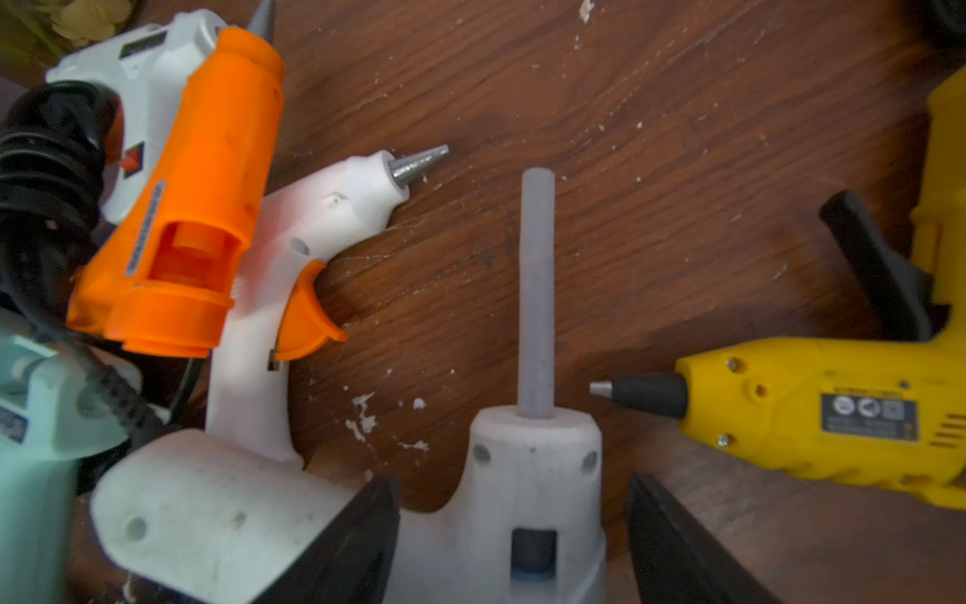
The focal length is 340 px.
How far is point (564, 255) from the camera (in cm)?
13.4
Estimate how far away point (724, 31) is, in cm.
13.2
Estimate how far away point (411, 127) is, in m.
0.158
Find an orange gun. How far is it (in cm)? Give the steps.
Pixel: (193, 209)
Opposite edges: (133, 351), (248, 32)
Apparent span = sqrt((248 - 133)^2 + (351 - 32)^2) = 339 px
Actual span ≈ 10.8 cm
Distance from the camera = focal length * actual span / apparent span = 340 * 10.8 / 339 = 10.8 cm
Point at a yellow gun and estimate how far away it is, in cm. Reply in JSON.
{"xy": [836, 413], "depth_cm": 8.8}
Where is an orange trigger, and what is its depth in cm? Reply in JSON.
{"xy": [305, 324], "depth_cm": 14.2}
